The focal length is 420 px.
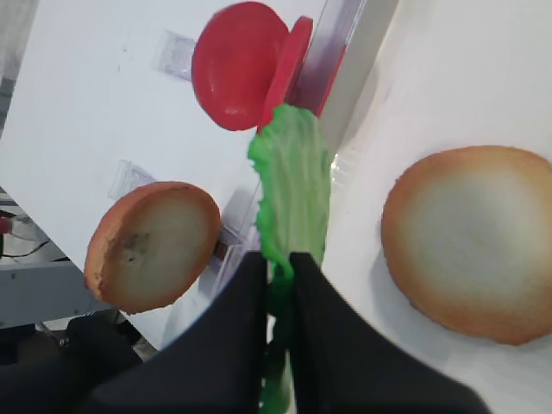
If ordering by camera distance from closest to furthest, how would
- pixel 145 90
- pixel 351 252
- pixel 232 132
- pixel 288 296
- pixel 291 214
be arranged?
pixel 288 296 → pixel 291 214 → pixel 351 252 → pixel 232 132 → pixel 145 90

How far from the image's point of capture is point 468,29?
23.6 cm

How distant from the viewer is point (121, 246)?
249 mm

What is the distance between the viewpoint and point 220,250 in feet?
1.039

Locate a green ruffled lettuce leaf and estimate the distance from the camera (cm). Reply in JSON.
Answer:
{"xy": [292, 186], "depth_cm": 13.4}

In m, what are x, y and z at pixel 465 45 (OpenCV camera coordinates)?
(0.104, -0.083, 0.236)

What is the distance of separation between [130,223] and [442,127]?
189 millimetres

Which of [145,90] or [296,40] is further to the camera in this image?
[145,90]

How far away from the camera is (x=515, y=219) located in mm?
193

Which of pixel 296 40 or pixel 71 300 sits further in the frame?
pixel 71 300

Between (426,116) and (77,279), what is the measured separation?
2.831ft

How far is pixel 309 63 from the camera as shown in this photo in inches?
11.32

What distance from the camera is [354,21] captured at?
26.4 centimetres

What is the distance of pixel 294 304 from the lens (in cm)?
10.0

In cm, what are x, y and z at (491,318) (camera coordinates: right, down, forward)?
(9.8, 5.8, 19.7)

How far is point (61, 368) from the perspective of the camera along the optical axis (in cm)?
36.5

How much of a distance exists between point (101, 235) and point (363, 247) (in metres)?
0.156

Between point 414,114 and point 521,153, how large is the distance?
0.066 m
